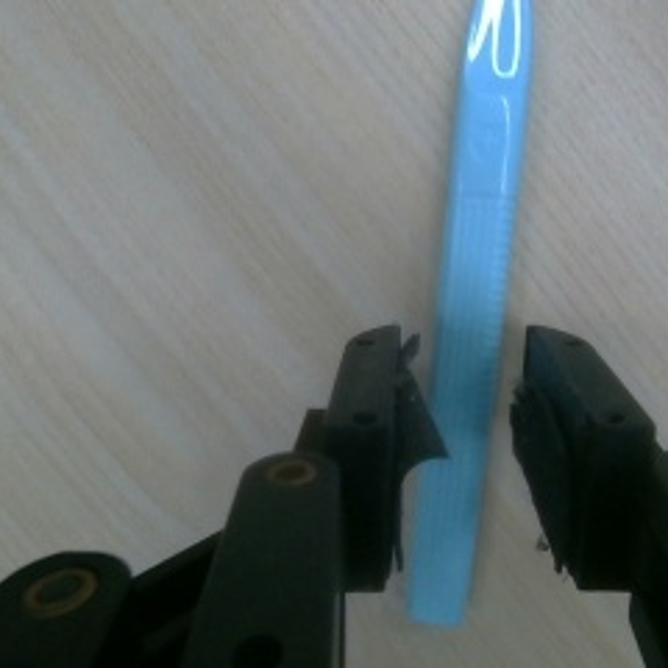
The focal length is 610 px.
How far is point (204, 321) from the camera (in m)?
0.125
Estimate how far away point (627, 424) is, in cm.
6.9
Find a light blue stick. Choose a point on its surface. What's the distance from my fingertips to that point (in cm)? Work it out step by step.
Where the fingertips would meet: pixel (456, 369), depth ≈ 11.2 cm
Light blue stick: pixel (496, 68), depth ≈ 10.8 cm
Forward = object depth - fingertip depth = 10.8 - 11.2 = -0.4 cm
Right of the fingertips ≈ 0.7 cm
Down from the fingertips ≈ -5.4 cm
Straight-line distance = √(forward² + right² + down²) = √((-0.4)² + 0.7² + (-5.4)²) = 5.5 cm
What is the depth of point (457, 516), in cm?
12.3
